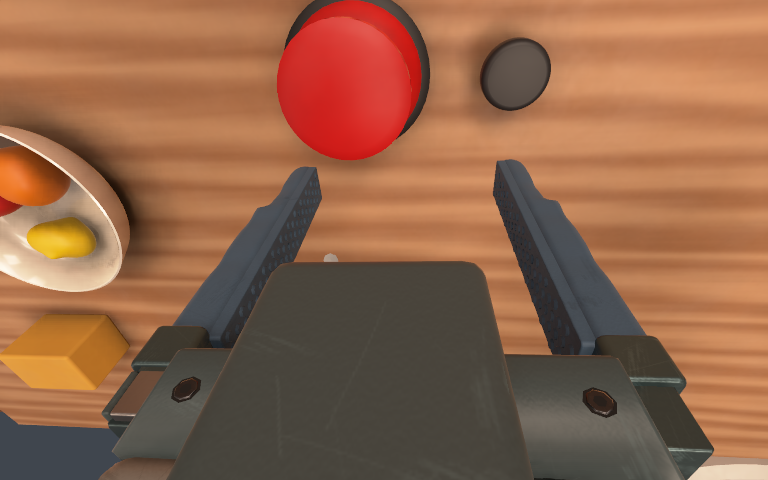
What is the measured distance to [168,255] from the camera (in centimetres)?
38.8

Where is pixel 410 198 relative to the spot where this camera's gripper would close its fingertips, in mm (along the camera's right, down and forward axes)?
(14, -10, 159)

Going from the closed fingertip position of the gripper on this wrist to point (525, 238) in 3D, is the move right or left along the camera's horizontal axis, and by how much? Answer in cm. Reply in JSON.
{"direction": "right", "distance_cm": 3.6}

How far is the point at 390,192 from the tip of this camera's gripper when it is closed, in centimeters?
15.7

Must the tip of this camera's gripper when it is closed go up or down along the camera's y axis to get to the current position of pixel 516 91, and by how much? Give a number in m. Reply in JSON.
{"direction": "up", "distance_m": 0.071}

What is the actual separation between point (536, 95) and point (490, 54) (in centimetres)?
4.1

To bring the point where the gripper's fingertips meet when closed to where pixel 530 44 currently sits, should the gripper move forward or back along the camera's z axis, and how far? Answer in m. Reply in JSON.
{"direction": "forward", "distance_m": 0.054}

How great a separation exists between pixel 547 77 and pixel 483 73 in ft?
0.134

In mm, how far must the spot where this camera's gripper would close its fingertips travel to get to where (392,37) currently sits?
128

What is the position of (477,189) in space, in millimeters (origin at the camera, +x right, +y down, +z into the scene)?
(83, -45, 314)

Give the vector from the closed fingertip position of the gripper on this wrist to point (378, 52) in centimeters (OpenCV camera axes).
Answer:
(-1.3, -7.9, 3.6)

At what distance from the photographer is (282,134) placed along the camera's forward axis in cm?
29.9

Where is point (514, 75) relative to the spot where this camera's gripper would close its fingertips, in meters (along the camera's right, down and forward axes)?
(0.075, -0.079, 0.065)

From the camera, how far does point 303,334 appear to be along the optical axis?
4.1 cm

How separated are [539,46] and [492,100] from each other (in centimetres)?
4.0

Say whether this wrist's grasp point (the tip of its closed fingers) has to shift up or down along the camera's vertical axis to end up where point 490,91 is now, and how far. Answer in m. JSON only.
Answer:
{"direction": "up", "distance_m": 0.071}

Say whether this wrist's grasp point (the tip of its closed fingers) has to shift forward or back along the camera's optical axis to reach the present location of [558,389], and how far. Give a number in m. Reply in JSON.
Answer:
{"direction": "back", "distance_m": 0.109}

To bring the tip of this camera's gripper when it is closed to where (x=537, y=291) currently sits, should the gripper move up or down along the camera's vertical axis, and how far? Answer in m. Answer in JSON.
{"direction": "down", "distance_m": 0.043}

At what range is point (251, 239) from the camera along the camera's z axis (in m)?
0.116

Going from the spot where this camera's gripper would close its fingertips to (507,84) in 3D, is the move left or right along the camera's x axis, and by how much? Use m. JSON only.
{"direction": "right", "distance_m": 0.071}
